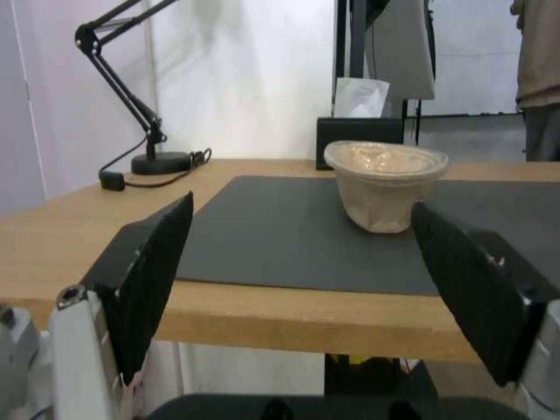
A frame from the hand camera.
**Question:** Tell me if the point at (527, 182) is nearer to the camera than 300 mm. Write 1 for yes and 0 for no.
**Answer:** 0

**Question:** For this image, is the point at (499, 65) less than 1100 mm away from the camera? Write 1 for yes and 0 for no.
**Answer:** 0

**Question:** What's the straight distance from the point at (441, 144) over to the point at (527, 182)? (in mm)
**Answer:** 2411

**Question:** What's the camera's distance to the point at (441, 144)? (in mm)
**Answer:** 2664

